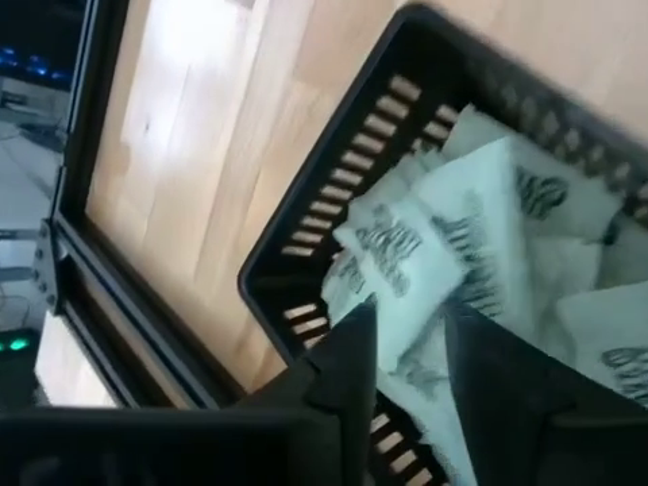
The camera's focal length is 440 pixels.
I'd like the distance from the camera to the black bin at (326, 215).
Around 16.3 cm
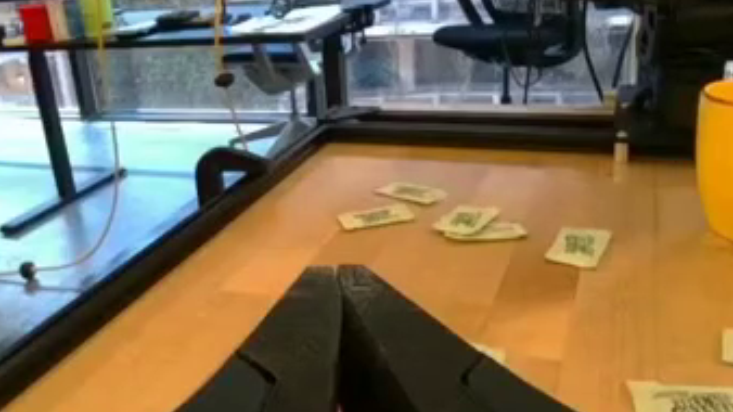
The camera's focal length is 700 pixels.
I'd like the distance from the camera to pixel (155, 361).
Around 42.9 cm
